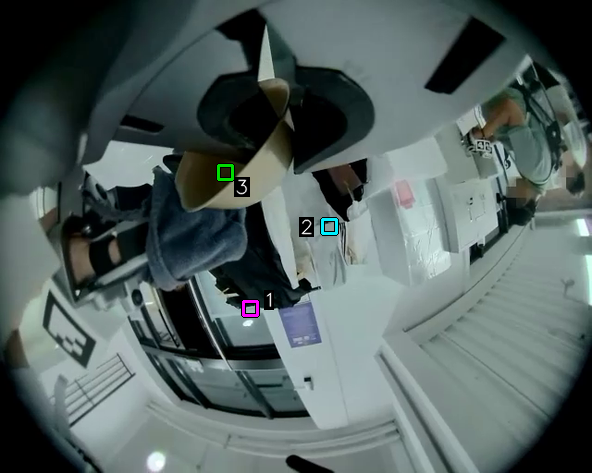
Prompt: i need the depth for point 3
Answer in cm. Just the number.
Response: 12.4

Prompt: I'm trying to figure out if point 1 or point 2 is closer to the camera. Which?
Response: point 2

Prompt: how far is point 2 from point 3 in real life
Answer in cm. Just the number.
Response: 69.5

